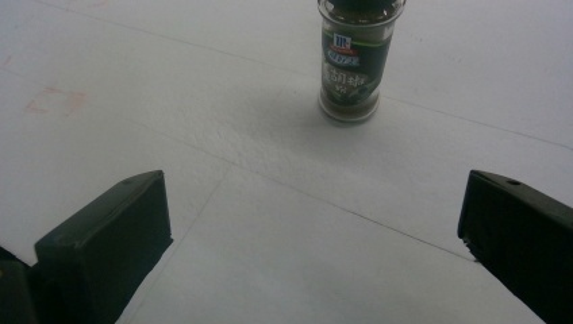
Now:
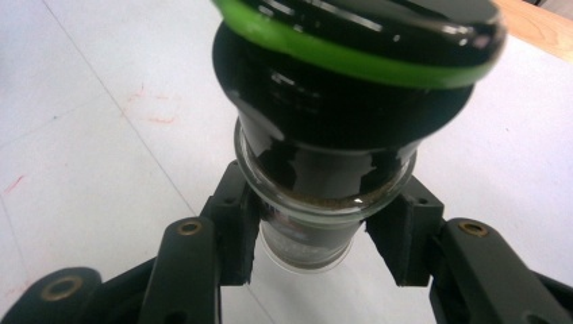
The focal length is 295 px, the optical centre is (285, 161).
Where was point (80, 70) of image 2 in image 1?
[16, 0]
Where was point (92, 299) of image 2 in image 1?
on the gripper
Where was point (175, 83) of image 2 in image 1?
out of view
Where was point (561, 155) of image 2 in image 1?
out of view
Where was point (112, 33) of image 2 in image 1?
out of view
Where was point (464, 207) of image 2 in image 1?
out of view
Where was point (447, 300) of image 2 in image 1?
on the gripper
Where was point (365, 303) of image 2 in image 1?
[250, 26]
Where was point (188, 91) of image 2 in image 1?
out of view
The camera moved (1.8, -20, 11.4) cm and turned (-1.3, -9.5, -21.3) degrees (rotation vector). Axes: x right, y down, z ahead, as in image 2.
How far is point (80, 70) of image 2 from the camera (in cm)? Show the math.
In image 1: (16, 0)
Lens distortion: small
Without the rotation = (16, 0) rotated by (1.3, 9.5, 21.3) degrees = (158, -62)
Disparity in y = -62 - 70 = -132 px
Pixels from centre = -62 - 161 = -223 px
Depth = (focal length · move down - pixels from centre · move ahead) / disparity = (295 · (-20) - (-223) · 11.4) / (-132) = (-5900 - (-2542.2)) / (-132) = -3357.8 / (-132) = 25.4 cm
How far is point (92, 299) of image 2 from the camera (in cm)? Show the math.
In image 1: it moves with the camera, so can't triangulate
Depth ≈ 5.2 cm
